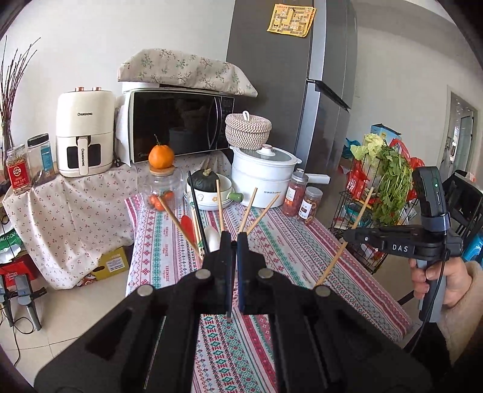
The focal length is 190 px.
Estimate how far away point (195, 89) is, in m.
0.602
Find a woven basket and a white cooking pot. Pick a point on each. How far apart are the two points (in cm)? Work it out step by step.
Woven basket: pixel (247, 131), depth ≈ 58.6 cm
White cooking pot: pixel (267, 168), depth ≈ 55.3 cm
Gap across the image ≈ 13.8 cm
Depth gap = 58.6 − 55.3 = 3.3 cm
Straight-line distance = √(gap across the image² + depth gap²) = √(13.8² + 3.3²) = 14.2 cm
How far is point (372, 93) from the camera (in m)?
1.918
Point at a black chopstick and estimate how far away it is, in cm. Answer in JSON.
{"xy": [196, 212], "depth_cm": 28.1}
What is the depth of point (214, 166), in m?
0.875
